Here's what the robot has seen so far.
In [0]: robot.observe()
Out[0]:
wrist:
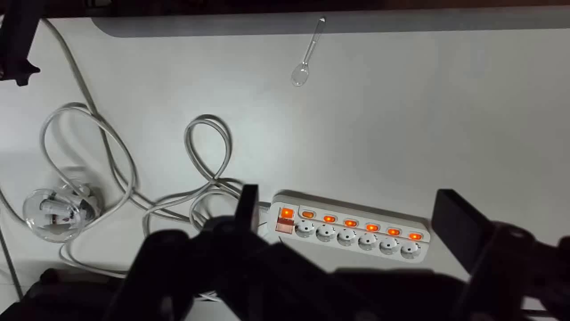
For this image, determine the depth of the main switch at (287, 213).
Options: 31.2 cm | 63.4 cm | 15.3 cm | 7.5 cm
63.4 cm
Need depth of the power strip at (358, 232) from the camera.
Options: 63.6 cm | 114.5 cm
63.6 cm
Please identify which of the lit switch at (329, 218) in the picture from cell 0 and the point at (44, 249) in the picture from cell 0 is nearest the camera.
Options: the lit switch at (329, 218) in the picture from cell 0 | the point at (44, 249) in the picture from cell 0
the lit switch at (329, 218) in the picture from cell 0
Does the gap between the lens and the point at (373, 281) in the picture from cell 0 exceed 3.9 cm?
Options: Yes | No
Yes
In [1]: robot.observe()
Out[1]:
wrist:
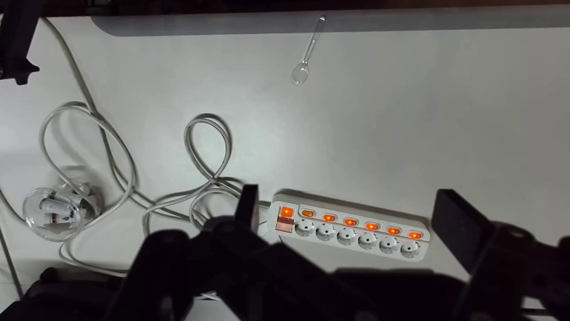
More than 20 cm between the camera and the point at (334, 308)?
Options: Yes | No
No
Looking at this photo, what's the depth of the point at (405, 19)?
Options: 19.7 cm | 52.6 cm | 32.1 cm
52.6 cm
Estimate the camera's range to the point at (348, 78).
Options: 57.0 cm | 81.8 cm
57.0 cm
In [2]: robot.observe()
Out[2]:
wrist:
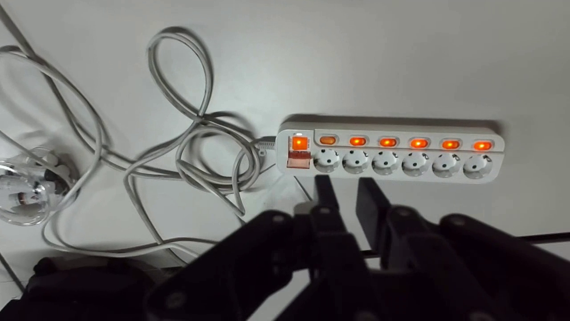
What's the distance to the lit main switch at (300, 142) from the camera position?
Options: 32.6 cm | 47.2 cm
47.2 cm
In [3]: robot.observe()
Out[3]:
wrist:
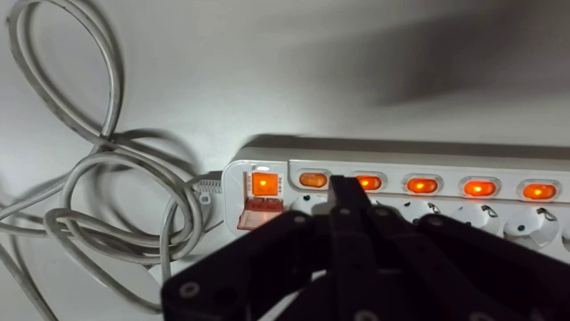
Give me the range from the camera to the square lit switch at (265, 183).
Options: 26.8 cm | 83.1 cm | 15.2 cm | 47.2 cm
26.8 cm
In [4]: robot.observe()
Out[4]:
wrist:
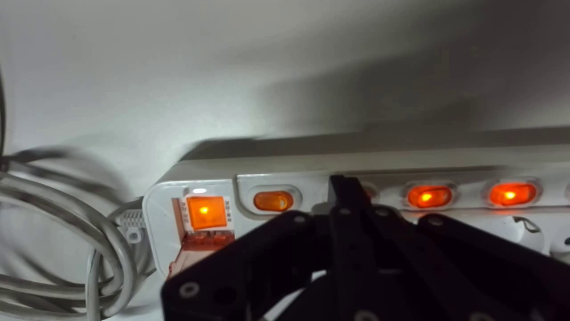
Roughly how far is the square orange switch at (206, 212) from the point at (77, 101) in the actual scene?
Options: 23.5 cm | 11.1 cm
11.1 cm
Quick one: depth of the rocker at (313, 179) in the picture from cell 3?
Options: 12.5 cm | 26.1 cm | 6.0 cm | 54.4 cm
26.1 cm
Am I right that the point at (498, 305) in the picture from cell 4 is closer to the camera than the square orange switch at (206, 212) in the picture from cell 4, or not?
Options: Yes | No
Yes
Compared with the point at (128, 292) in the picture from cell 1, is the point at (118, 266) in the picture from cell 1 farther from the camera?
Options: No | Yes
Yes
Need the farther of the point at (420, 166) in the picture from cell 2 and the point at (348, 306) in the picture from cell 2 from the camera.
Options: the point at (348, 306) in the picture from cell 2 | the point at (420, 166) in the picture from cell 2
the point at (420, 166) in the picture from cell 2
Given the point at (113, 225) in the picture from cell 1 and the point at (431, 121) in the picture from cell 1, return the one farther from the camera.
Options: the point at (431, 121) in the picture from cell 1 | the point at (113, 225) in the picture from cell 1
the point at (113, 225) in the picture from cell 1
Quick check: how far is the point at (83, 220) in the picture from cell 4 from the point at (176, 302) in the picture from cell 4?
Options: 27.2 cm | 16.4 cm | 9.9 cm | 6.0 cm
16.4 cm
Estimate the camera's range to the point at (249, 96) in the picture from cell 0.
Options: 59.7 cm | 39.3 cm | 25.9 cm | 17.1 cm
59.7 cm
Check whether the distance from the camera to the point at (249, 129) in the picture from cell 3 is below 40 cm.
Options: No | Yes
Yes
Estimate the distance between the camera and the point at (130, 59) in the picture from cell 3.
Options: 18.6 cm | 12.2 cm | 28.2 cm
28.2 cm
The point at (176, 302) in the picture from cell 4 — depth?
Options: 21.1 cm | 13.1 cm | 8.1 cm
8.1 cm
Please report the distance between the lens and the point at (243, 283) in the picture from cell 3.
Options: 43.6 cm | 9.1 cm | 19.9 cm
9.1 cm
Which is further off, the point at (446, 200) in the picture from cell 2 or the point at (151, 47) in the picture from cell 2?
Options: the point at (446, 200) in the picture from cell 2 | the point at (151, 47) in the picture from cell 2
the point at (446, 200) in the picture from cell 2
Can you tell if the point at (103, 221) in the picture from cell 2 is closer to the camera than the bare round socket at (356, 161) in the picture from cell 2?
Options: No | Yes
No
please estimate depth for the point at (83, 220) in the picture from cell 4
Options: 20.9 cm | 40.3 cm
20.9 cm
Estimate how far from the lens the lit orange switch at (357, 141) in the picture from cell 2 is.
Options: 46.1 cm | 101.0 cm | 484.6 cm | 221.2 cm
46.1 cm
